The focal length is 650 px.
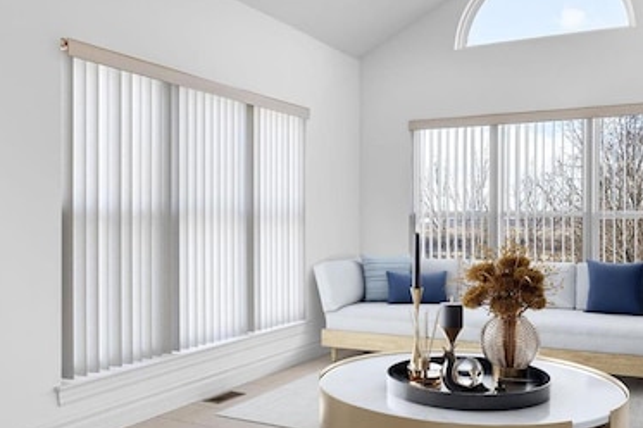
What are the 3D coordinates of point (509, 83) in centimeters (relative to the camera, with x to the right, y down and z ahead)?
(168, -116, 574)

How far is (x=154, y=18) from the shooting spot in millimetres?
4045

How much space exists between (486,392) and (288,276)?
2.95 metres

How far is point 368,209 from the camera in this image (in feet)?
21.0

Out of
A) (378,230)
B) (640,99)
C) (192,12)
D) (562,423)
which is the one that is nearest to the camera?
(562,423)

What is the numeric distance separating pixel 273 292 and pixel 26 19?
2.68 m

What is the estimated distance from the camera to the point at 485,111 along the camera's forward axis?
584cm

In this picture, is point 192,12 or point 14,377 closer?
point 14,377

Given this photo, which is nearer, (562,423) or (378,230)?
(562,423)

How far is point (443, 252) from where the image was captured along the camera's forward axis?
605 cm

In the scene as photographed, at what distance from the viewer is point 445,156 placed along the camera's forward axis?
6048 mm

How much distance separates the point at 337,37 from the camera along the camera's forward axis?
5.86 m

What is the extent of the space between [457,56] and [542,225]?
1.74 m

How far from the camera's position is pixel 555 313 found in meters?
4.84

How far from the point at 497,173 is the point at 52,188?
150 inches

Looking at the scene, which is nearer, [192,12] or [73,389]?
[73,389]

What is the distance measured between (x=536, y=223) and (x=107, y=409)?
12.4ft

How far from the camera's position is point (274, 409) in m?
4.04

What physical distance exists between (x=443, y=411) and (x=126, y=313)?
2110 millimetres

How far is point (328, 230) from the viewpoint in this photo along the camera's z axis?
5.91 m

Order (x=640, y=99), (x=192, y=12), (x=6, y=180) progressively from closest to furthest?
(x=6, y=180) → (x=192, y=12) → (x=640, y=99)

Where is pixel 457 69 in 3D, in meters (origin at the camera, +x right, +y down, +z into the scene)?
(1.26, -1.33, 5.97)

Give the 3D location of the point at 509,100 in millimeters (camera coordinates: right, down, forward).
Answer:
(1679, -1006, 5737)
